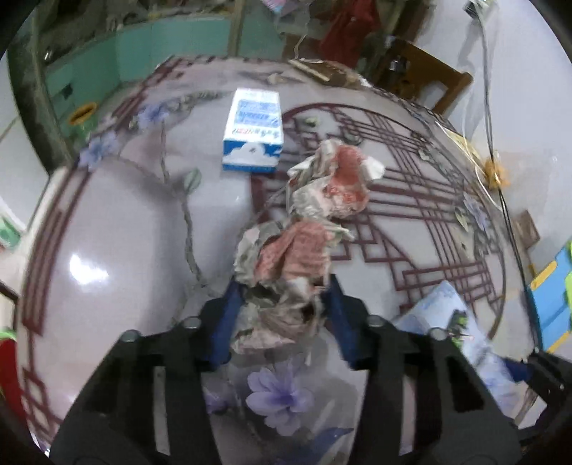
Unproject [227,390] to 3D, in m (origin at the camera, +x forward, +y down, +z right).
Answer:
(0.103, 0.102, -0.035)

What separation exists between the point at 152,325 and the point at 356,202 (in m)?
0.18

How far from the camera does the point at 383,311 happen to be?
0.15 m

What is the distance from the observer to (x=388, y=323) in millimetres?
74

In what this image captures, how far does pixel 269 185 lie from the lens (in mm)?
198

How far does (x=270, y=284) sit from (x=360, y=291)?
0.280ft

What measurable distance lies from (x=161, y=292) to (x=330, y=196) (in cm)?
14.0

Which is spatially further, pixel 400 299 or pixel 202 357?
pixel 400 299

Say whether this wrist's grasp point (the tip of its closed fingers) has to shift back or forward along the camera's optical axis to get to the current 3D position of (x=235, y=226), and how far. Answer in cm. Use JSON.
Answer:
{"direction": "forward", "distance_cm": 3.8}

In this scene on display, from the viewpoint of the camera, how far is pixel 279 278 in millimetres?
108

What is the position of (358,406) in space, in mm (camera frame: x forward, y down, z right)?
(108, 128, 51)

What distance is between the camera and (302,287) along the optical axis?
0.337ft

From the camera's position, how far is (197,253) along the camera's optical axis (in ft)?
0.49

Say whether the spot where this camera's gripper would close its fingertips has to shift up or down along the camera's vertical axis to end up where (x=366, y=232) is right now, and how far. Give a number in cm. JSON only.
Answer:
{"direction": "up", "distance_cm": 2.7}

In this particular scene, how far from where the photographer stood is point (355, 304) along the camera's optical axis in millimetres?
91

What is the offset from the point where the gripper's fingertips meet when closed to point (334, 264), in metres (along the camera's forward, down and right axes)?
(0.037, -0.004, 0.039)

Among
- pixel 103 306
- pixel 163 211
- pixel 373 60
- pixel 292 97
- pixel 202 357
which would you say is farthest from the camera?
pixel 373 60

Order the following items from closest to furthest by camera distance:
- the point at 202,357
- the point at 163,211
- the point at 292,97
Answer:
the point at 202,357, the point at 163,211, the point at 292,97

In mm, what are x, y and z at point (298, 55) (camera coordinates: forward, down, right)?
(766, -751, 61)

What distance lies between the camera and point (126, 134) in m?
0.20

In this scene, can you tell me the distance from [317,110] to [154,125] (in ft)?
0.77

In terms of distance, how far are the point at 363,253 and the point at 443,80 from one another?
0.79m

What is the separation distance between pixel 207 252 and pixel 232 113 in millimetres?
132

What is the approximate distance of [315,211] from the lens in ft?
0.51

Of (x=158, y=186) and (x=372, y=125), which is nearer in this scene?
(x=158, y=186)

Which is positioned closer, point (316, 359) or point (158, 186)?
point (316, 359)

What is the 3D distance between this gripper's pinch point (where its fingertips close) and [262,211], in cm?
7.0
